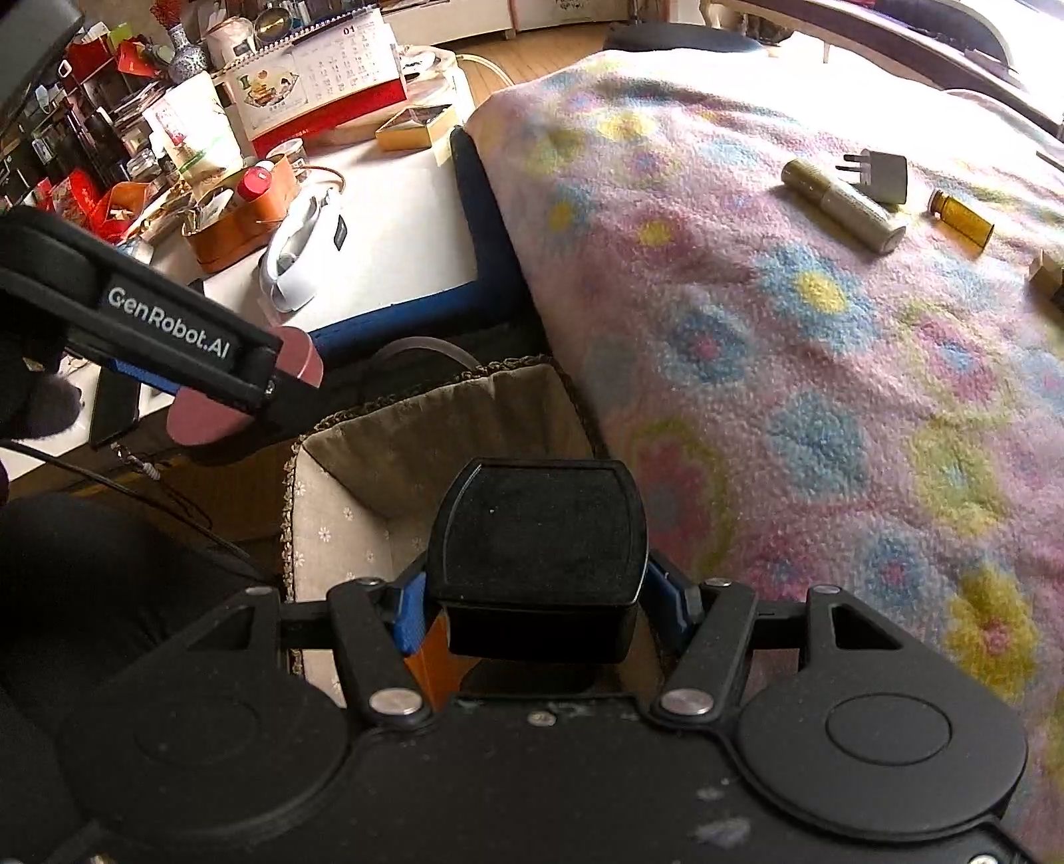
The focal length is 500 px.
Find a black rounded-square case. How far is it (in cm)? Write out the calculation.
Position in the image: (535, 539)
Opposite edges: (426, 556), (647, 563)
Size in pixels = √((647 - 426)² + (563 - 556)²) = 221 px
Real size ≈ 5.3 cm
Distance from the camera = focal length × real size / size in pixels = 500 × 5.3 / 221 = 12.0 cm
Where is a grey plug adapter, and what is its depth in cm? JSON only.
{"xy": [877, 173], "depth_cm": 23.7}
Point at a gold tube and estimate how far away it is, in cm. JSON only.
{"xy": [841, 202], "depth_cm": 22.8}
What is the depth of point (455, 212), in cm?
46.2
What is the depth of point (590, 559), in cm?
11.2
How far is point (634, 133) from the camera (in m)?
0.335
